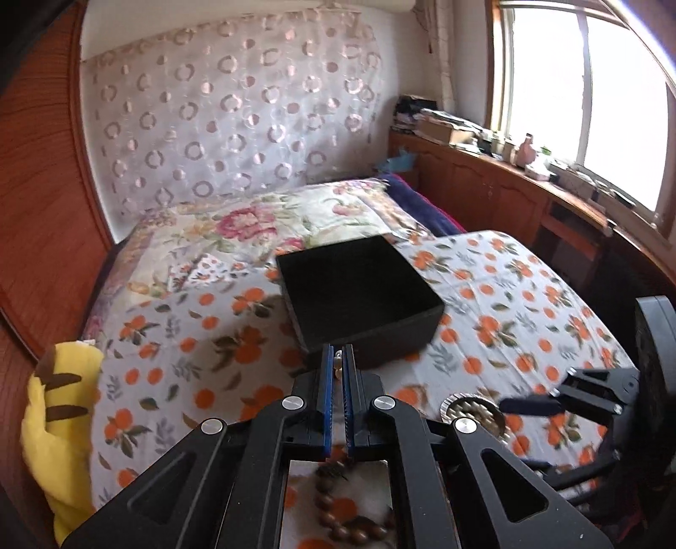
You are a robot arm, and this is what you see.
Is the spot at pixel (551, 347) or the spot at pixel (175, 134) the nearer one?
A) the spot at pixel (551, 347)
B) the spot at pixel (175, 134)

A

Check which of the spot at pixel (247, 239) and the spot at pixel (174, 333) is farther from the camera.
A) the spot at pixel (247, 239)
B) the spot at pixel (174, 333)

A

Along the viewing direction, how far away is the spot at pixel (375, 341)?
A) 0.20 meters
B) 0.31 meters

A

Distance from camera: which is greater, the spot at pixel (339, 194) or the spot at pixel (310, 380)?
A) the spot at pixel (310, 380)
B) the spot at pixel (339, 194)

B

Can you measure the spot at pixel (310, 380) to the spot at pixel (551, 347)?
A) 0.30 meters
B) 0.19 meters

A

What's the distance between the spot at pixel (375, 341) and the spot at pixel (175, 134)?
A) 1.38 meters
B) 2.04 meters

B

